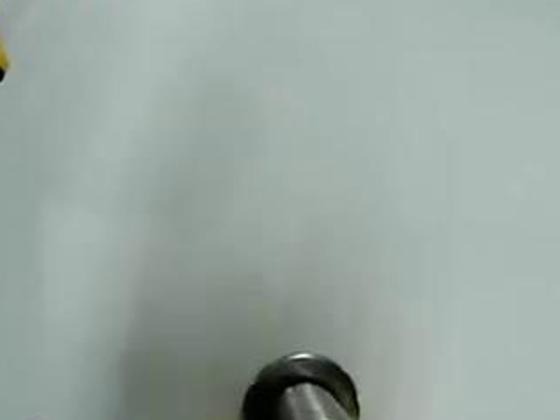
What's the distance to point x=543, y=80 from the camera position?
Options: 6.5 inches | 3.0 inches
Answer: 6.5 inches
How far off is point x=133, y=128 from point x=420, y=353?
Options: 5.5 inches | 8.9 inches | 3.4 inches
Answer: 5.5 inches
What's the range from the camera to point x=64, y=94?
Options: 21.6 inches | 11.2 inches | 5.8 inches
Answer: 5.8 inches
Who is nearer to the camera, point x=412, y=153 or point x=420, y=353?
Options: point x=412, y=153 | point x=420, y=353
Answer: point x=420, y=353
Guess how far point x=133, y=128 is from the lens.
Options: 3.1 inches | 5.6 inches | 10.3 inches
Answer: 5.6 inches
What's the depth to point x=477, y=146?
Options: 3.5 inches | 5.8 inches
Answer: 5.8 inches
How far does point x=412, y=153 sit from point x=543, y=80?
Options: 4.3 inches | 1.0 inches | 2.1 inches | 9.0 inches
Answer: 4.3 inches
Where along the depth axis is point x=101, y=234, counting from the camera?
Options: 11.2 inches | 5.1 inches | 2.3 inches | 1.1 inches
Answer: 5.1 inches
